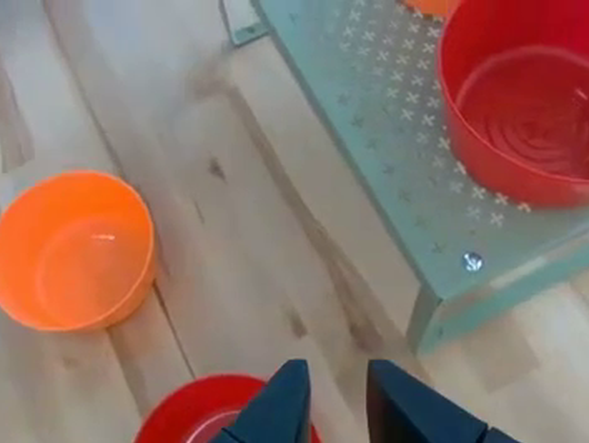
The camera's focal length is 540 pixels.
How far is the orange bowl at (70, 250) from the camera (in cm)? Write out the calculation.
Real size ≈ 11.6 cm
Opposite edges: (70, 172), (70, 330)
Size in the image = 330 - 172 = 158 px
Distance = focal length × real size / size in the image = 540 × 11.6 / 158 = 39.6 cm
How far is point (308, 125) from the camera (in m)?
0.447
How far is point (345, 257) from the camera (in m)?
0.407
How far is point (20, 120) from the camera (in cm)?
46.9
